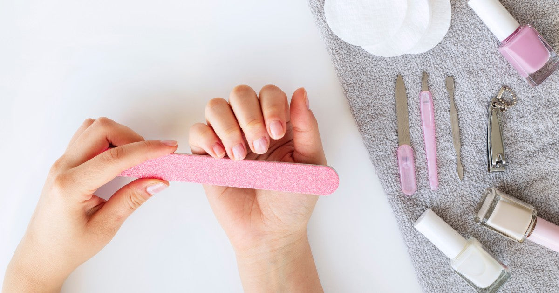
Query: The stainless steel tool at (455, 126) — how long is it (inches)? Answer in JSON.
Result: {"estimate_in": 3.4}
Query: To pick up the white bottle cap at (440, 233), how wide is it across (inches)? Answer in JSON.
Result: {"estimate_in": 0.7}
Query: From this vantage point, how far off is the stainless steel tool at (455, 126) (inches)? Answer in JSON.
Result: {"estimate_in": 14.8}
